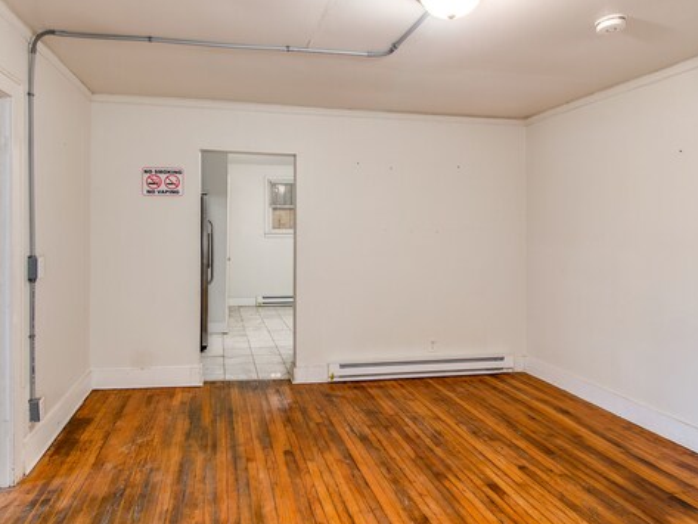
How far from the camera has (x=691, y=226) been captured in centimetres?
312

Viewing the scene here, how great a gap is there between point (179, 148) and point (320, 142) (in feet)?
3.96

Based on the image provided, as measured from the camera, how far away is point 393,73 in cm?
321

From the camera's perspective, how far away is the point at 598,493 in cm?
247

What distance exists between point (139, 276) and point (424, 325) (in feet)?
8.37

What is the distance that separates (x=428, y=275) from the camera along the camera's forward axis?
439 centimetres

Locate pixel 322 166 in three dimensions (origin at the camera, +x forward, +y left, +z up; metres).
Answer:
(4.08, 0.25, 0.84)

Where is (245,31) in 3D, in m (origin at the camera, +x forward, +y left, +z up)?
(2.49, 0.57, 1.25)

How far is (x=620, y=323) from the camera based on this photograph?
3.60 m

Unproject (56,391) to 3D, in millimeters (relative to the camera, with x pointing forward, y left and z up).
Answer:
(2830, 1891, -841)

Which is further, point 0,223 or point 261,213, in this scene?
point 261,213

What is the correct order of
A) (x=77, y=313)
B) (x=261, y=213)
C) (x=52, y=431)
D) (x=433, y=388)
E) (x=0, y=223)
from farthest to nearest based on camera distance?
(x=261, y=213)
(x=433, y=388)
(x=77, y=313)
(x=52, y=431)
(x=0, y=223)

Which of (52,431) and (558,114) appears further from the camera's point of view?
(558,114)

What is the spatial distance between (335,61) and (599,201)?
7.54 feet

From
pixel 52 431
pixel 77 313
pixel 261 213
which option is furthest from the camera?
pixel 261 213

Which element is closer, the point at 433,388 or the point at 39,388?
the point at 39,388

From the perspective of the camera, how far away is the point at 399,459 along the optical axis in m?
2.72

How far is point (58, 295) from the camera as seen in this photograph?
2854mm

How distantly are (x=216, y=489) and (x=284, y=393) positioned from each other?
1485 millimetres

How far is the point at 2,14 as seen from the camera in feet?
6.92

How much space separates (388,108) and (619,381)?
9.12 ft

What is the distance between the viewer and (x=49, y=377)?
8.85 ft

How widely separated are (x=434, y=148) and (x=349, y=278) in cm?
144
